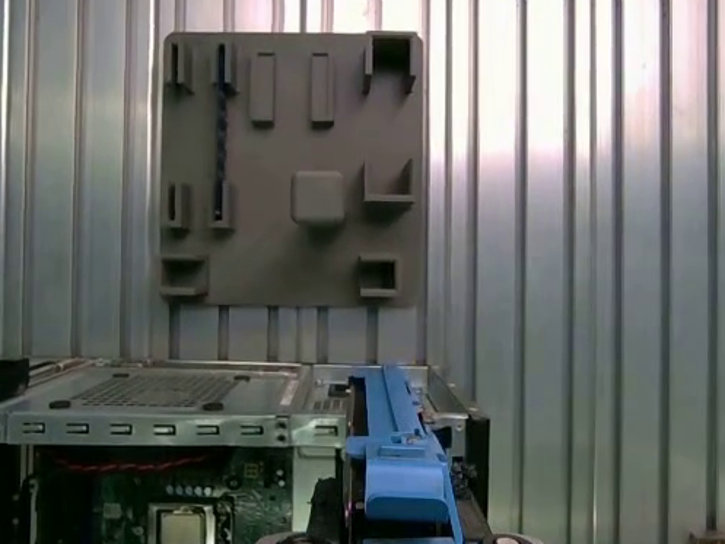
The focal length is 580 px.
Prompt: Quick one: depth of the disk seen at (398, 476), in cm? Answer in JSON.
Response: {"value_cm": 12.5}

Prompt: Quick one: depth of the spot at pixel (91, 352), in cm? Answer in JSON.
Response: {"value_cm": 45.6}

Prompt: Quick one: depth of the spot at pixel (114, 267), in cm? Answer in JSON.
Response: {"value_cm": 45.8}

Prompt: Quick one: depth of the spot at pixel (417, 484), in cm? Answer in JSON.
Response: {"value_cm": 12.3}

Prompt: Quick one: depth of the spot at pixel (174, 527), in cm? Answer in JSON.
Response: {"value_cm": 44.2}

